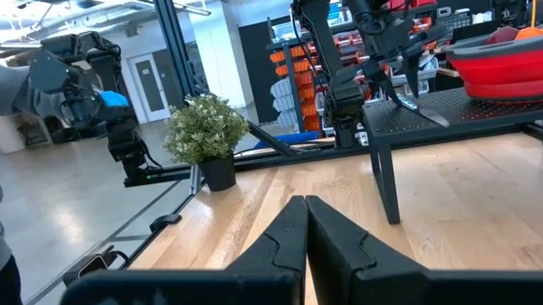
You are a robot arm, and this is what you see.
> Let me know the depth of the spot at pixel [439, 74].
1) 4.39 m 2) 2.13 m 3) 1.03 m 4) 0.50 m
2)
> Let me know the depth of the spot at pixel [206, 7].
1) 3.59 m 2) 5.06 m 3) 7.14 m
2)
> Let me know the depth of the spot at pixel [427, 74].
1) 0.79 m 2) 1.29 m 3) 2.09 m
3)
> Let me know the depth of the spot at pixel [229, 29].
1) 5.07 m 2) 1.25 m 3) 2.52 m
1)
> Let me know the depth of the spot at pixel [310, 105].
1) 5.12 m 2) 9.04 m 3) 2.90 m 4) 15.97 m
3)
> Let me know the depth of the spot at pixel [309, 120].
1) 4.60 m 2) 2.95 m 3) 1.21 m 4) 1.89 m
2)
